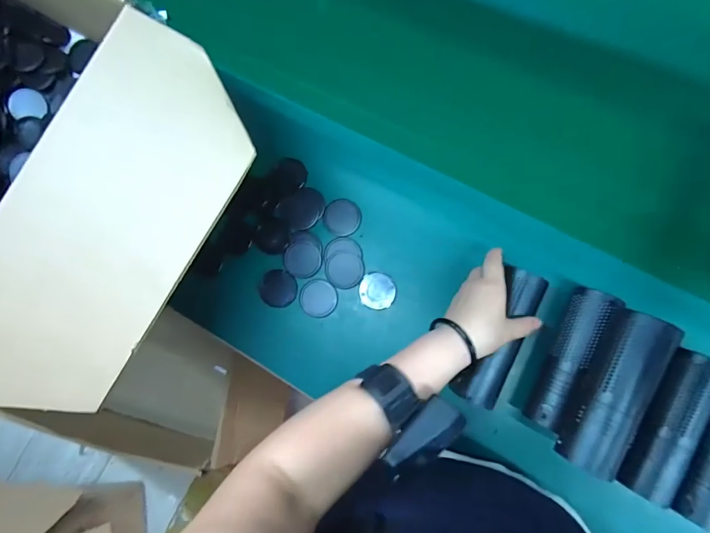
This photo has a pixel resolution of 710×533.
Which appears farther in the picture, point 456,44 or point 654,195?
point 456,44

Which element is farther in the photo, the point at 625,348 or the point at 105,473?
the point at 105,473

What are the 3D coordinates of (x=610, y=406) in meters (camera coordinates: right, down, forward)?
(0.247, 0.135, 0.375)

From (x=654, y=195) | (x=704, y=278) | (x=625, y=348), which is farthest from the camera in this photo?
(x=654, y=195)

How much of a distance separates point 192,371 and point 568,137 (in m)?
1.056

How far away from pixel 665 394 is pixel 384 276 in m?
0.333

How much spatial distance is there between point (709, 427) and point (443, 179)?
400mm

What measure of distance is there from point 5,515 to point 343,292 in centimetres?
117.5

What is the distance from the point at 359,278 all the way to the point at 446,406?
0.233m

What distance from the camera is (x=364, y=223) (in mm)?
534

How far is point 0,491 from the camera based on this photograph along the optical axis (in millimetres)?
1002

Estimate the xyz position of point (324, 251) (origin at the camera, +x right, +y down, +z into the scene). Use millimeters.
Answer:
(-42, -20, 533)

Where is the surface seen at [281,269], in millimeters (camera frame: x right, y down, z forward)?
(-102, 4, 536)

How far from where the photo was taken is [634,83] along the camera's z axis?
54.6 cm

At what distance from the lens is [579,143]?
1.965 ft

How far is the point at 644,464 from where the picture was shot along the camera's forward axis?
413 mm

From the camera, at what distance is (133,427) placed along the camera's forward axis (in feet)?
3.450

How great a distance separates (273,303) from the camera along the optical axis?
528mm

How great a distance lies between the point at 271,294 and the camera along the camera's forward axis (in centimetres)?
53.1

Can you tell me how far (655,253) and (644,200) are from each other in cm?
7.8

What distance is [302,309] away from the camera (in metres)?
0.526

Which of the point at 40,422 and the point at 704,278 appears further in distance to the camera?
the point at 40,422

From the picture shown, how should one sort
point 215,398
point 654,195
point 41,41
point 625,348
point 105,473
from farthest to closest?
point 105,473, point 215,398, point 41,41, point 654,195, point 625,348
